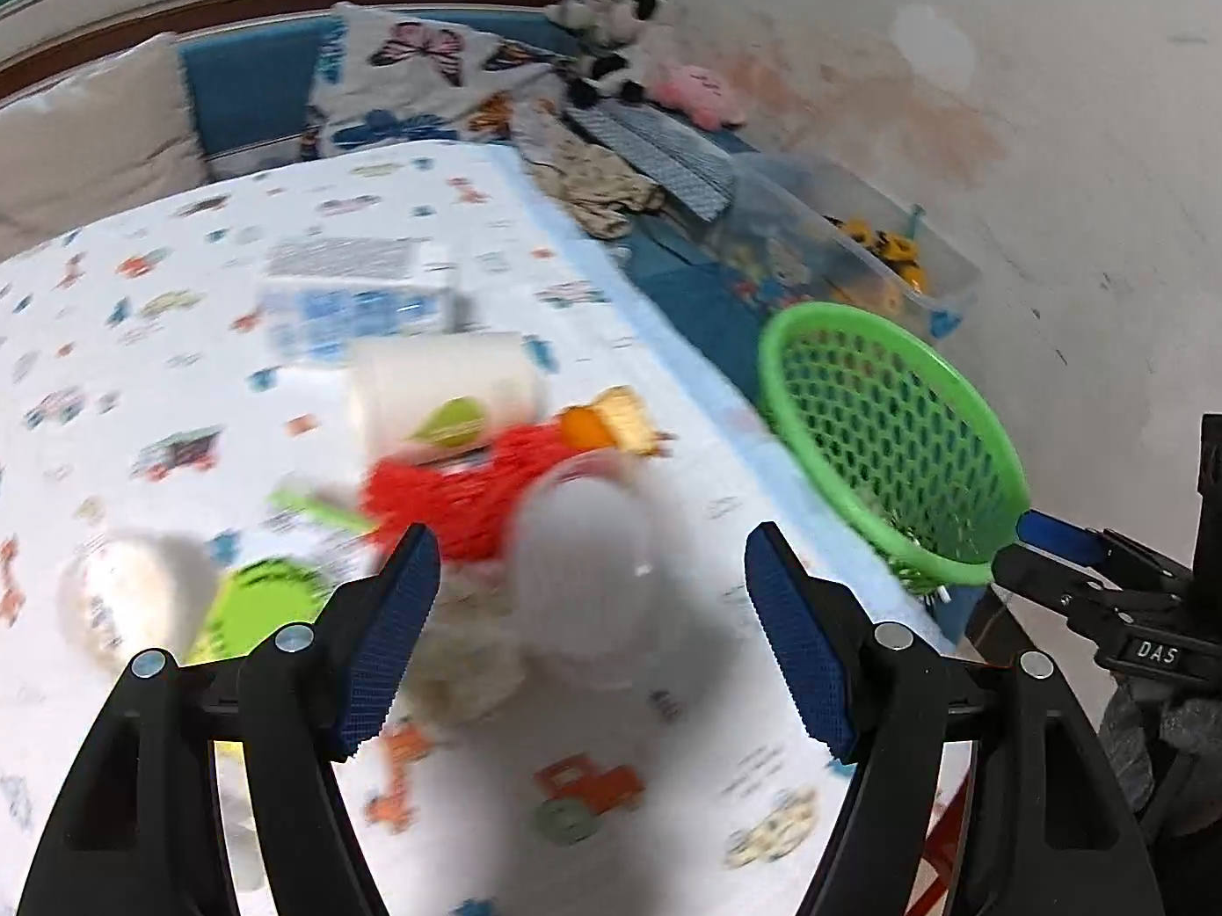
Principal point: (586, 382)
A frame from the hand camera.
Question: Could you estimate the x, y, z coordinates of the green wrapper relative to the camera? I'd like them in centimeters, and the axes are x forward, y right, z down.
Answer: [15.3, -11.2, 7.2]

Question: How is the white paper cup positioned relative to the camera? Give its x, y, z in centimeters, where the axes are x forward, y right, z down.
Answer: [22.3, -6.2, 0.0]

